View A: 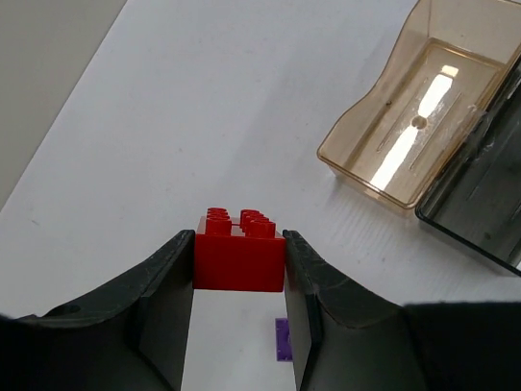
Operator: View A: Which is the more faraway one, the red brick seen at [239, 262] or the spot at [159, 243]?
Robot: the spot at [159, 243]
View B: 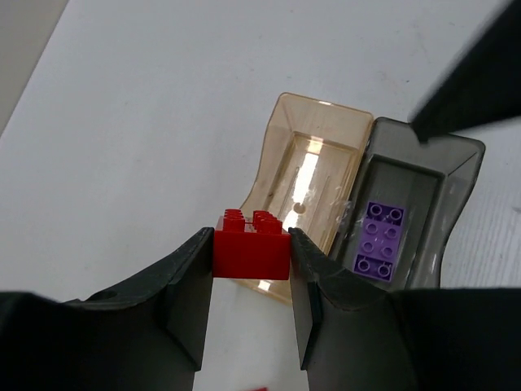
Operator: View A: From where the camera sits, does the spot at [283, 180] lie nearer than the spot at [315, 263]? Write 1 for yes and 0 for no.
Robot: 0
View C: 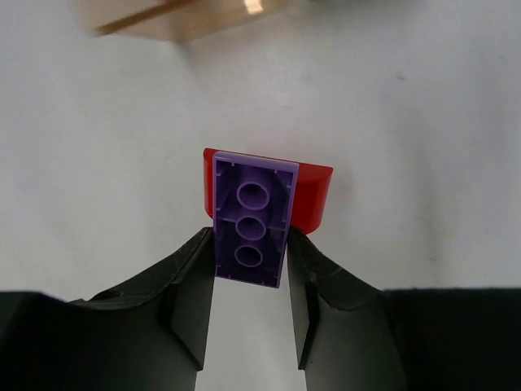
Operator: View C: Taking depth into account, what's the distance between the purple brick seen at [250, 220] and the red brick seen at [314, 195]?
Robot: about 3.1 centimeters
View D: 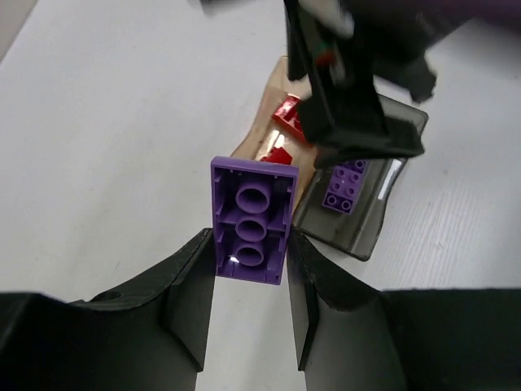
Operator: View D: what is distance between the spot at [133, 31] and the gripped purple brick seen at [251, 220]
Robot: about 40.3 centimeters
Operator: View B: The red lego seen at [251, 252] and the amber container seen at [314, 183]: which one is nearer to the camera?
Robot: the red lego
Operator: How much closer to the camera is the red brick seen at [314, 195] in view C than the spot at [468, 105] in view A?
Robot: 16.9 centimeters
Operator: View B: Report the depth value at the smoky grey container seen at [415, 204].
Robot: about 28.4 centimeters
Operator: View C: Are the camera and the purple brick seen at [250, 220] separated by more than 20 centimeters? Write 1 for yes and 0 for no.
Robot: 0
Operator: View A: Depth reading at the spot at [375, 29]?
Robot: about 35.4 centimeters
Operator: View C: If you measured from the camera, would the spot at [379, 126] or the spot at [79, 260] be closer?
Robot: the spot at [379, 126]
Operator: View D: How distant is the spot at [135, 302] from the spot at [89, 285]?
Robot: about 34.5 centimeters
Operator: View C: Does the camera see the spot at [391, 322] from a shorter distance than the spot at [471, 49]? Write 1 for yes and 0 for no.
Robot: 1
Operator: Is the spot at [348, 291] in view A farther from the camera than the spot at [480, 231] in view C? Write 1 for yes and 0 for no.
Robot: 0
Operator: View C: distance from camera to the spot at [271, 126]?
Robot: about 18.8 centimeters
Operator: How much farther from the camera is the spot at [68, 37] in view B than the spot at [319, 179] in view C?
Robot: 28.2 centimeters
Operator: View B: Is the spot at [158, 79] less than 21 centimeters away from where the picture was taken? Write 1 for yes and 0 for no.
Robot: 0
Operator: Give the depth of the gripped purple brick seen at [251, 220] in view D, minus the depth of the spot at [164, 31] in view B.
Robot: -26.2 centimeters
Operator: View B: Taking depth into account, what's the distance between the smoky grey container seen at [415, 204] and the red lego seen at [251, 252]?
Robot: about 21.6 centimeters
